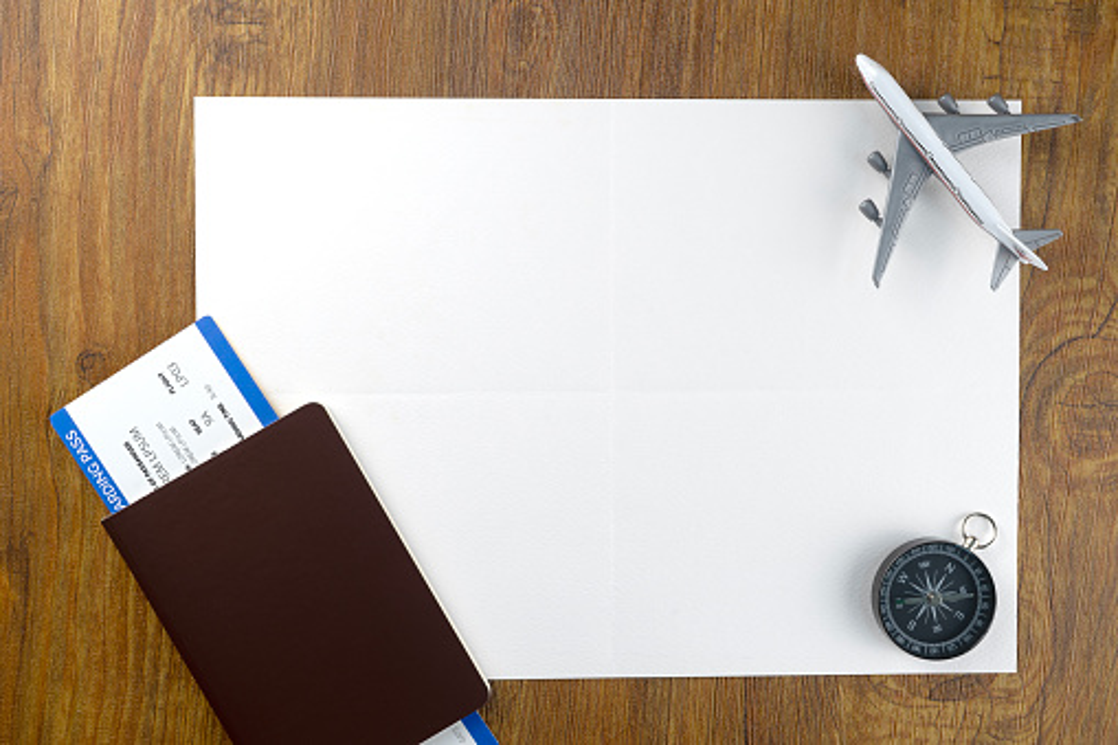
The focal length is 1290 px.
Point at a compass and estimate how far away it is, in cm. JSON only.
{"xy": [936, 594], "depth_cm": 45.8}
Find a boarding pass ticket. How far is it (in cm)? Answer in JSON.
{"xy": [163, 416], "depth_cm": 46.1}
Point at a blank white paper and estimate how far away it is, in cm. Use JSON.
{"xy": [631, 363], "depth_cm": 46.5}
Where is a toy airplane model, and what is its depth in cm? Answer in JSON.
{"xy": [941, 161], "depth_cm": 44.3}
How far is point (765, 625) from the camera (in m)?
0.47
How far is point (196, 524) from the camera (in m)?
0.46
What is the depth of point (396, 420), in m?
0.46
